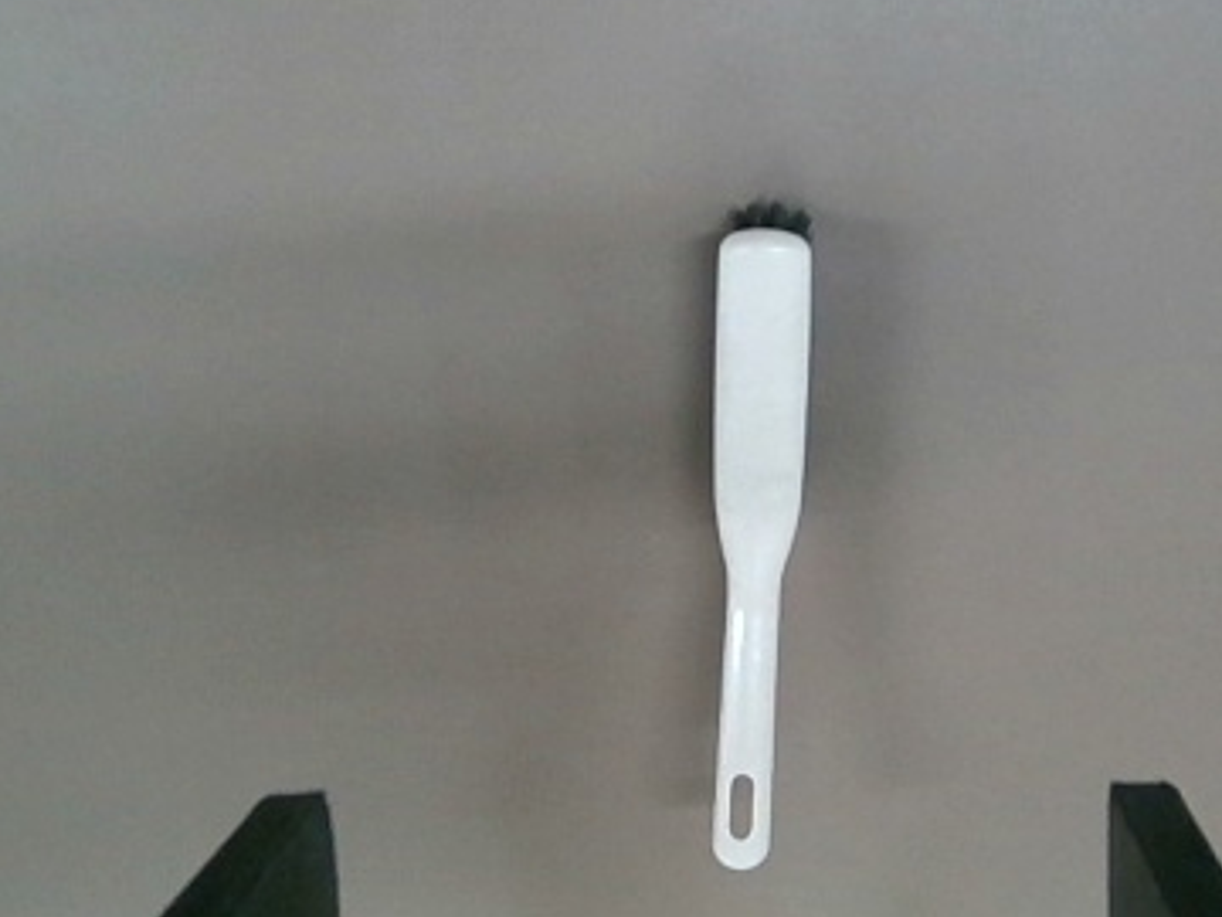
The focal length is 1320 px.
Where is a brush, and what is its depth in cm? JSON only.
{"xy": [758, 385], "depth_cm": 55.9}
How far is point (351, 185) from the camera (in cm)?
58.3
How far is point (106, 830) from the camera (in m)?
0.662
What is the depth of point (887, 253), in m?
0.589
